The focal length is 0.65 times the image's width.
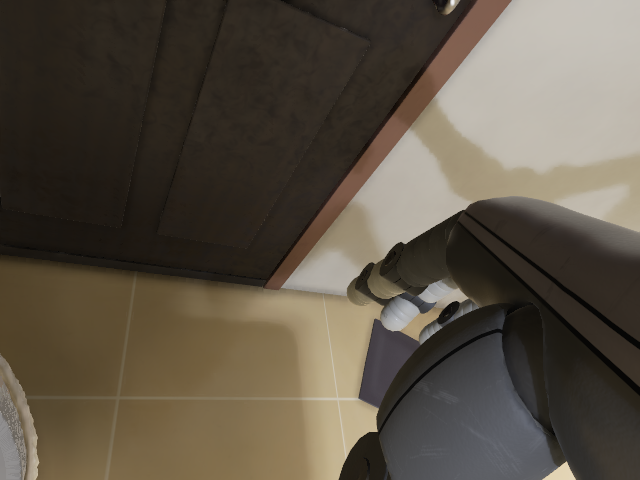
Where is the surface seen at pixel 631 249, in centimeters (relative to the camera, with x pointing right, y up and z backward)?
(4.7, -0.1, -6.4)

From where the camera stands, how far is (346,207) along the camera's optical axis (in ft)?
3.58

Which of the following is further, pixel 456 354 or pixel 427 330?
pixel 427 330

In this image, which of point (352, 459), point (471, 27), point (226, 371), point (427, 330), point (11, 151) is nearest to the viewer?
point (352, 459)

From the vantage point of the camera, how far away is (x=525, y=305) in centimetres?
8.1

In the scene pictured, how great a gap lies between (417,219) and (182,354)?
28.84 inches

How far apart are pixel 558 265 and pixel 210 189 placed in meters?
0.94

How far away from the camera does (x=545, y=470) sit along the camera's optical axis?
0.07 metres

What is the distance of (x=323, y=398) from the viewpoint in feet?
4.09

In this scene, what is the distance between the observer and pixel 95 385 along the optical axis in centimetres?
100.1

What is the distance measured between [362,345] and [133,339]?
70.7 cm

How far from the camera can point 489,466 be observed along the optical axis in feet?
0.23

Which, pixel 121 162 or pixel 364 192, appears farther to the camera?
pixel 364 192

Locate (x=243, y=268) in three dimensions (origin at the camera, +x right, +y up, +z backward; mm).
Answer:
(-228, -85, -1264)

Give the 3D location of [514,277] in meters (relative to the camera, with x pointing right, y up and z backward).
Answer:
(0.037, -0.007, -0.081)

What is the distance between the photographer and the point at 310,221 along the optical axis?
1.12 meters

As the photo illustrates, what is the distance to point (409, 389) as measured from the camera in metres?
0.08

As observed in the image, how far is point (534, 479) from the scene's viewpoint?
7.1 cm

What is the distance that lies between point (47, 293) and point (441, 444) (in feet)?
4.01

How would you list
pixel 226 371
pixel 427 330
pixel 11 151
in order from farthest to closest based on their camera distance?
pixel 226 371
pixel 11 151
pixel 427 330

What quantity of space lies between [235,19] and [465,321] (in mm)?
696

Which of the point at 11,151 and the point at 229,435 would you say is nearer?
the point at 11,151

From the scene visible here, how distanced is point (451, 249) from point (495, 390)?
0.05 meters
